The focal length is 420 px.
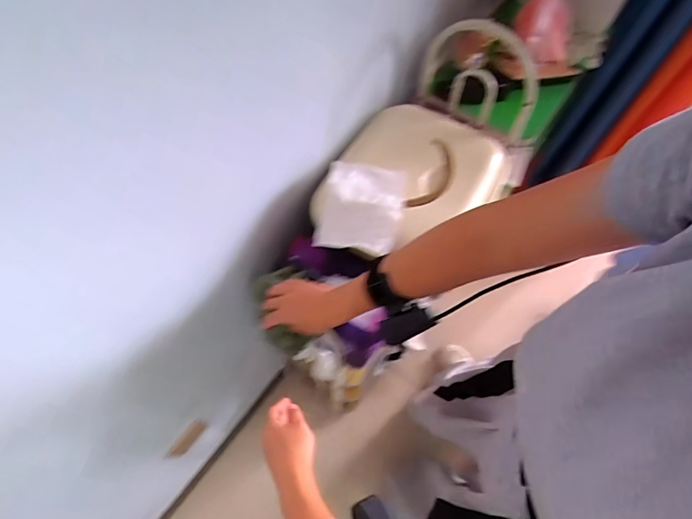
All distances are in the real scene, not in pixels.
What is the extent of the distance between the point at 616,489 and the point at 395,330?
298mm

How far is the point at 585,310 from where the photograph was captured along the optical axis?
0.263 meters

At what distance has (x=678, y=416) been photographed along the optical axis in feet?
0.642

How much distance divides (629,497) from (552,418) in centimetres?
7.9

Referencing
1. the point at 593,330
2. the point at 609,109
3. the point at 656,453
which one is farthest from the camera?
the point at 609,109

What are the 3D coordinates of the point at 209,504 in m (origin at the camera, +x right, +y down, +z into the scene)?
(-0.405, 0.725, 1.236)

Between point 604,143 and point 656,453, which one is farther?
point 604,143

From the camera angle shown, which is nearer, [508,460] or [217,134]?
[508,460]

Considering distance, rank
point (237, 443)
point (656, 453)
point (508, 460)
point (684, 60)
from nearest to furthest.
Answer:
1. point (656, 453)
2. point (508, 460)
3. point (684, 60)
4. point (237, 443)

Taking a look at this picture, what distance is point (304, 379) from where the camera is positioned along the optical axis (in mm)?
1216

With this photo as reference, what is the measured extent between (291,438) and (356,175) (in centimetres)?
42.3

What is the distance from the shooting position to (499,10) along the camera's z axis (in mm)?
884

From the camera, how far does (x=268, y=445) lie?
0.466m

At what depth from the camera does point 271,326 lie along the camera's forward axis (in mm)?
604

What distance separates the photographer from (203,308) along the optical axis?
1133 millimetres

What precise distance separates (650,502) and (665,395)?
49 millimetres

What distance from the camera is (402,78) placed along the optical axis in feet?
2.856

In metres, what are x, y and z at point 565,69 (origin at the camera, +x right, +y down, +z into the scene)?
(0.421, -0.364, 0.801)

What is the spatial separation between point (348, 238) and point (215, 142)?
1.478 feet

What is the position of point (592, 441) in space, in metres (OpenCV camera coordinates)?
(0.135, 0.100, 0.229)

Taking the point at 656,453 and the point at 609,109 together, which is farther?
the point at 609,109

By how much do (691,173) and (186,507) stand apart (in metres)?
1.424

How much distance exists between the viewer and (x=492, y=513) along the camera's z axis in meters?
0.401
